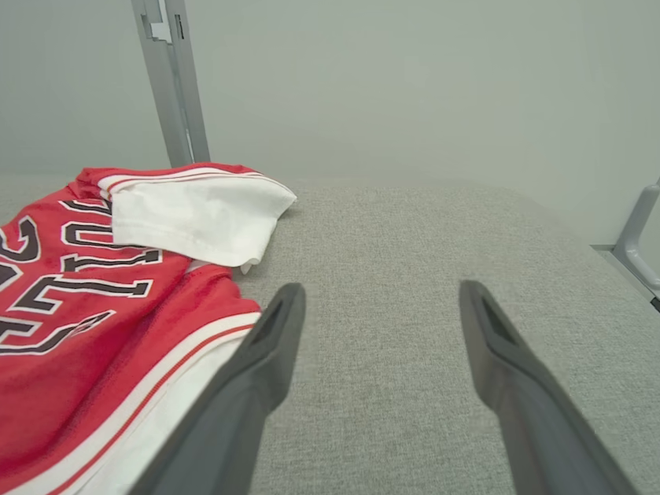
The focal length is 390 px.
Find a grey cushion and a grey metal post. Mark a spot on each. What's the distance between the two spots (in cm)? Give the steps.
Grey cushion: at (414, 232), depth ≈ 35.6 cm
Grey metal post: at (167, 66), depth ≈ 60.8 cm
Gap in the image plane ≈ 45.8 cm
Depth gap = 60.8 − 35.6 = 25.2 cm
Straight-line distance = √(gap in the image plane² + depth gap²) = √(45.8² + 25.2²) = 52.3 cm
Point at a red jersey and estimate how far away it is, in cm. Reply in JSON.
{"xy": [23, 357], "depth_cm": 18.6}
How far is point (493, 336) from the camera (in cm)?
8.9
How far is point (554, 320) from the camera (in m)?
0.28
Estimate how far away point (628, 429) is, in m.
0.21
